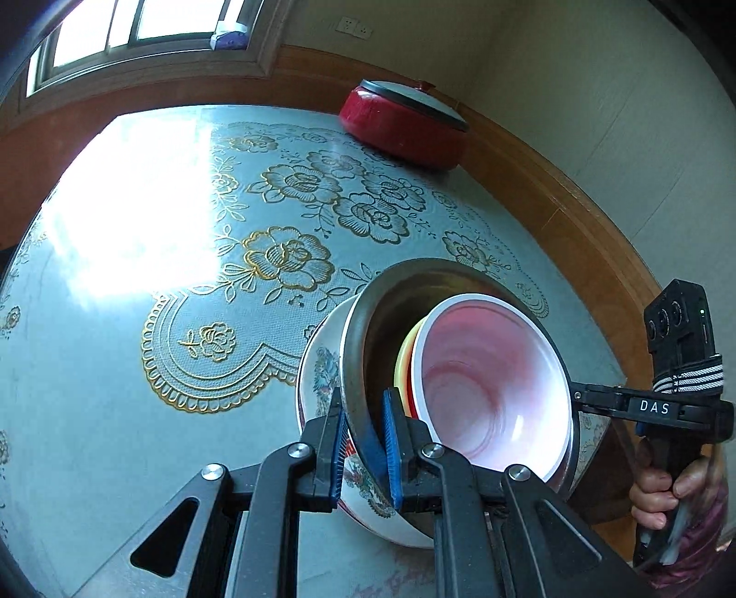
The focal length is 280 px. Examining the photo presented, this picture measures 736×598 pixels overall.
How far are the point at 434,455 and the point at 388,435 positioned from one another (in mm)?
22

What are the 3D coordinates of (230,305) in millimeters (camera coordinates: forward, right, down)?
(207, -109, -12)

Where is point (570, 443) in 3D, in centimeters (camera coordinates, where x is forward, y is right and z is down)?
(13.2, 12.8, 7.8)

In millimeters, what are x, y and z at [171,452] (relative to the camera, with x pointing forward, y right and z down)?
(130, -121, 82)

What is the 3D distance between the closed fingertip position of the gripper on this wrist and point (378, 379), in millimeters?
12

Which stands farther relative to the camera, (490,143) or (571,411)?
(490,143)

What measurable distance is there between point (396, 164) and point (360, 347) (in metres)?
0.54

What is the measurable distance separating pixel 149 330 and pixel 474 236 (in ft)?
1.56

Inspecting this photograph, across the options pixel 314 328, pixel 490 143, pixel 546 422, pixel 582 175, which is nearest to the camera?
pixel 546 422

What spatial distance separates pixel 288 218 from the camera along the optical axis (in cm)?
29.5

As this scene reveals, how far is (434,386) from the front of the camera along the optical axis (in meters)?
0.17

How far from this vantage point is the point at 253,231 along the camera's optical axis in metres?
0.26

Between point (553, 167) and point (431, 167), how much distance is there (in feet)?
3.10

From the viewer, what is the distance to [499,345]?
169 mm

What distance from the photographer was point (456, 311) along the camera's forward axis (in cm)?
15.0

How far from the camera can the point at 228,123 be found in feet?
1.39

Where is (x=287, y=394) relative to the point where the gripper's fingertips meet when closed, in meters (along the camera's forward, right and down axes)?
(0.054, -0.054, 0.016)

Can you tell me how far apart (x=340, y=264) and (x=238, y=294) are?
0.352ft

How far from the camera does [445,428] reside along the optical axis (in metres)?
0.16

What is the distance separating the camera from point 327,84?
3.187 ft

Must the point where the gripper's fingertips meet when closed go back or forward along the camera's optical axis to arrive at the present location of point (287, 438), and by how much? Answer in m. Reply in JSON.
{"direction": "forward", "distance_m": 0.036}

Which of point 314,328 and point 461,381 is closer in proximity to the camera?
point 461,381

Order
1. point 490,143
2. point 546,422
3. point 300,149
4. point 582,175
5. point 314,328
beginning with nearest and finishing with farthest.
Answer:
1. point 546,422
2. point 314,328
3. point 300,149
4. point 582,175
5. point 490,143

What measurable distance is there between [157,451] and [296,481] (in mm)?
130

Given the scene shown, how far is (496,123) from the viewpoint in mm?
1161

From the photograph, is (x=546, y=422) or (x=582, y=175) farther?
(x=582, y=175)

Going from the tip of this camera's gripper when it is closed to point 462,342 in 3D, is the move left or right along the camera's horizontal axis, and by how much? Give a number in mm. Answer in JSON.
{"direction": "right", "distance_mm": 60}
